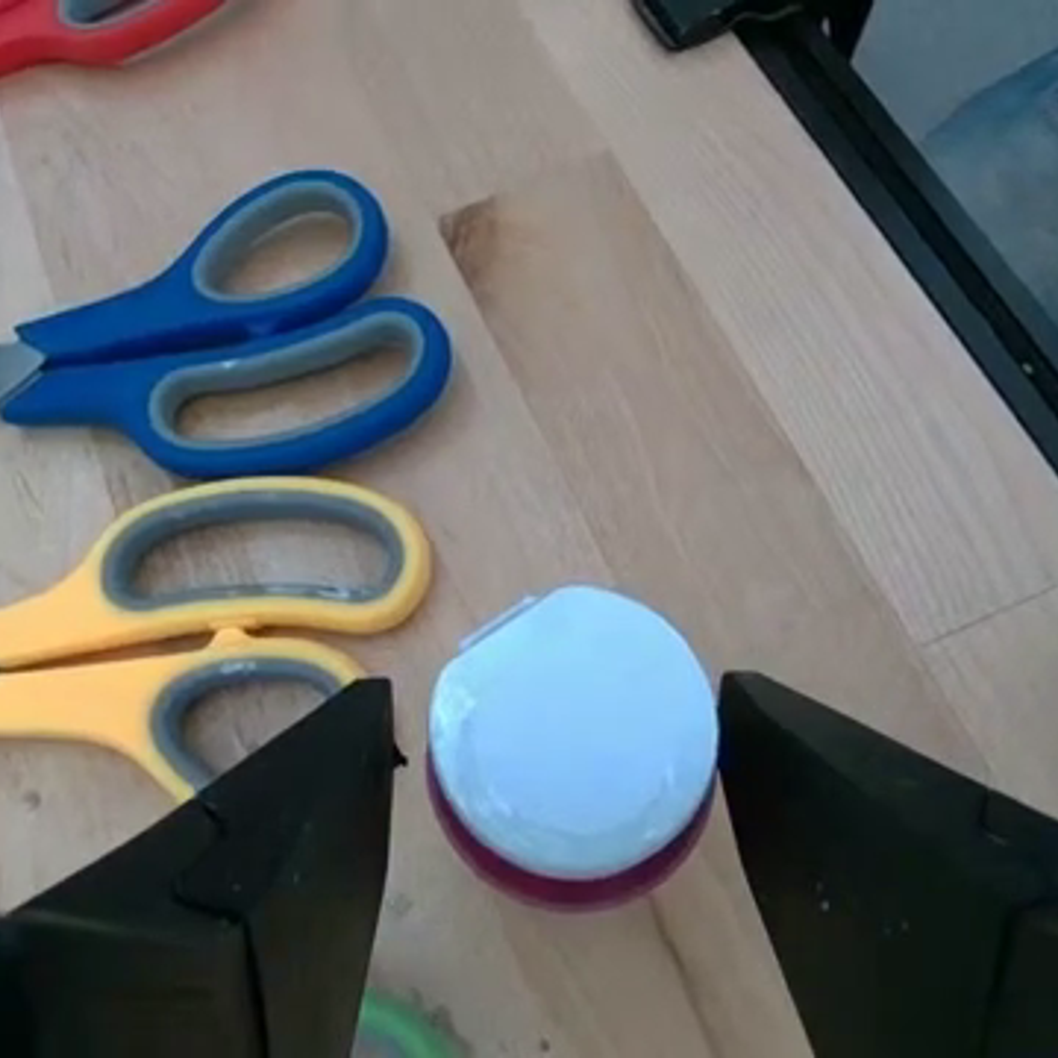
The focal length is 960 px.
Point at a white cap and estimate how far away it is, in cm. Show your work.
Pixel: (574, 733)
Opposite edges: (458, 820), (693, 652)
Apparent size = √((693 - 458)² + (820 - 652)²) = 289 px
Physical size ≈ 2.6 cm
Depth = focal length · physical size / apparent size = 960 · 2.6 / 289 = 8.6 cm
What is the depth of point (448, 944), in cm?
17.1
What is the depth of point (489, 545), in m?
0.20
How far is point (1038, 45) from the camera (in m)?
0.50
